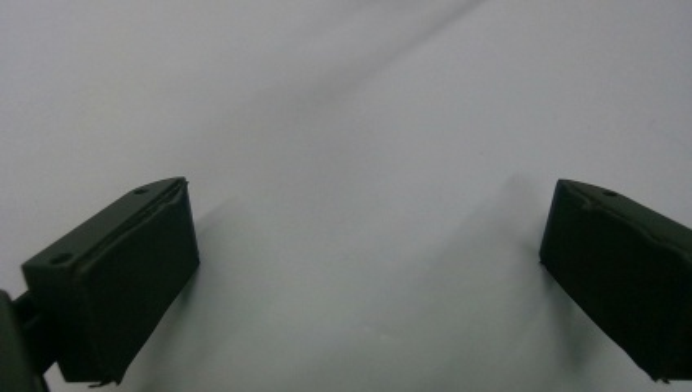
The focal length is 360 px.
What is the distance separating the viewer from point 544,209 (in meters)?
0.106

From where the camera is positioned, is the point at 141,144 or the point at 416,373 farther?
the point at 141,144

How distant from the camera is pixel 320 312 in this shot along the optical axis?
0.308 feet

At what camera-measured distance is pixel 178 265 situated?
3.12 inches

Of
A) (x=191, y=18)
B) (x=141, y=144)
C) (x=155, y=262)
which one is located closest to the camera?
(x=155, y=262)

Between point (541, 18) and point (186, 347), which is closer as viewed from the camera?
point (186, 347)

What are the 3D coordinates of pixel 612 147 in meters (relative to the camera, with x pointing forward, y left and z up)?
(0.114, -0.087, 0.016)

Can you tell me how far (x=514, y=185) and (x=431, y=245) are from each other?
0.033 meters

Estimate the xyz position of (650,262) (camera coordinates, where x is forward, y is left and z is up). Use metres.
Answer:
(0.059, -0.051, -0.011)

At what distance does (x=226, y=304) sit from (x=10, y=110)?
0.327 ft

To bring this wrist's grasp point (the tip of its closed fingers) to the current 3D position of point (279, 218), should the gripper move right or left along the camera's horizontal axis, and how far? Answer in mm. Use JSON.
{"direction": "left", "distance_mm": 29}

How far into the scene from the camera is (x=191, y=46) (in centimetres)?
12.8

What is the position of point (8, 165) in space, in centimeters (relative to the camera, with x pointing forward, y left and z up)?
(10.8, 10.4, 0.9)

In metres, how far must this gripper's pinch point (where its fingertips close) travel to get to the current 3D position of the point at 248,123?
0.049

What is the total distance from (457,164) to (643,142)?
63 mm

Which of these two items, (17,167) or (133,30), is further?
(133,30)

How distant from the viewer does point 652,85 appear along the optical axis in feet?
0.408

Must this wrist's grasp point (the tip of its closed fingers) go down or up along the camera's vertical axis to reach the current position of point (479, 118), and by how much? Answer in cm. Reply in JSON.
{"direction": "up", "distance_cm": 2.8}

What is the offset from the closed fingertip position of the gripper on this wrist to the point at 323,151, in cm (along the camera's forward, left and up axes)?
(0.1, 1.7, 1.6)

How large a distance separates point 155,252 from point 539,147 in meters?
0.113

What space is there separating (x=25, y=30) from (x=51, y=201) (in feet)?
0.242

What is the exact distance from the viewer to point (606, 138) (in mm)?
116

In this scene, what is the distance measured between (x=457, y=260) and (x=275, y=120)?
7.2 centimetres

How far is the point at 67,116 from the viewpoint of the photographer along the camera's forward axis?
0.116 m

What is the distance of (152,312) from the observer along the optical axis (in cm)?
7.1

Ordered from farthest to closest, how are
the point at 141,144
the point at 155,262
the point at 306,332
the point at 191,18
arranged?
1. the point at 191,18
2. the point at 141,144
3. the point at 306,332
4. the point at 155,262

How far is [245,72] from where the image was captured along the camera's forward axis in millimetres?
123
